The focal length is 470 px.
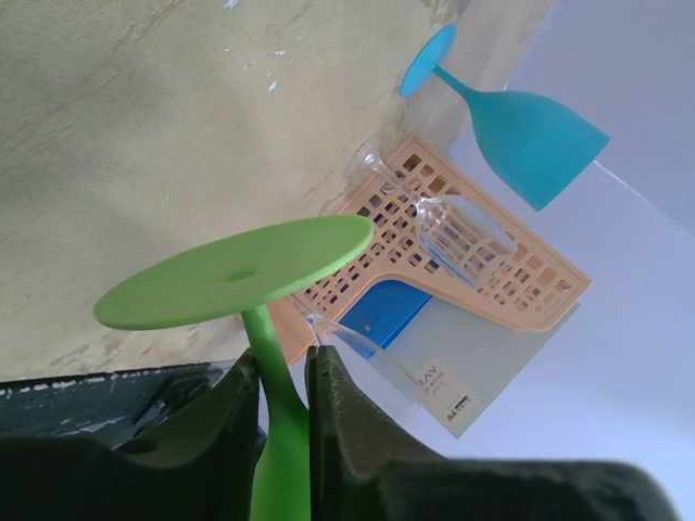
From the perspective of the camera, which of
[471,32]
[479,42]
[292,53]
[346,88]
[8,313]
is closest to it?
[8,313]

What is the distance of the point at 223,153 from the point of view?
268 mm

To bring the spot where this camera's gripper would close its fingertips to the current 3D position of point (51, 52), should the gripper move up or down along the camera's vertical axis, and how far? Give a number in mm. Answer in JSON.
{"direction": "up", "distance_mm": 92}

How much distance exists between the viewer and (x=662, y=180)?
86.3cm

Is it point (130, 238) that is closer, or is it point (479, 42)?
point (130, 238)

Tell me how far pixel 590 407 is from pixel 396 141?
631 millimetres

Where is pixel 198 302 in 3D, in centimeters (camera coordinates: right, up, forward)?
(-3.4, -0.9, 10.4)

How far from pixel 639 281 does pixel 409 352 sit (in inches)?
21.26

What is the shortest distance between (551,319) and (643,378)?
1.530 ft

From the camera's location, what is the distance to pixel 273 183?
359 millimetres

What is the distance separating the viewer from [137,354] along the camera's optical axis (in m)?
0.40

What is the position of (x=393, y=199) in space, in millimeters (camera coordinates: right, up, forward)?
(55, 75, 577)

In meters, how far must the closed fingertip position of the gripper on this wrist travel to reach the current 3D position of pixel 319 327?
0.43

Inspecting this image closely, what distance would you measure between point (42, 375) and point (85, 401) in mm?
92

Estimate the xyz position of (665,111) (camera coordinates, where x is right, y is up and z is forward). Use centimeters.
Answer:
(48.3, 22.8, 74.3)

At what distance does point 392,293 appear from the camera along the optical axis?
63.9 cm

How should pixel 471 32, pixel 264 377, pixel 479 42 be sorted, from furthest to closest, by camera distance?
pixel 479 42
pixel 471 32
pixel 264 377

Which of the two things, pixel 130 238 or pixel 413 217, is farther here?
pixel 413 217

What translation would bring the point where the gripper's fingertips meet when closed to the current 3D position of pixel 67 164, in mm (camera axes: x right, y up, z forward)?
(-94, 65, 32)

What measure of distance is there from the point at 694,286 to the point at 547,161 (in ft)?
2.35

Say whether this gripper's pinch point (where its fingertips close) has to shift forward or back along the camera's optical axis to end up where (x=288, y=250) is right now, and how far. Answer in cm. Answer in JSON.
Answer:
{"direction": "back", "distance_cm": 2.0}

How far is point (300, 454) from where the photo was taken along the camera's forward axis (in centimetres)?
12.0

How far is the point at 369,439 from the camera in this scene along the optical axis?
0.07 m

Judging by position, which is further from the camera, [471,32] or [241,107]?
[471,32]

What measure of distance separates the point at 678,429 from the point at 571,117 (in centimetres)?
73.4

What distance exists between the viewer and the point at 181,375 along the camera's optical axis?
54.3cm

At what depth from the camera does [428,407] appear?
61.0cm
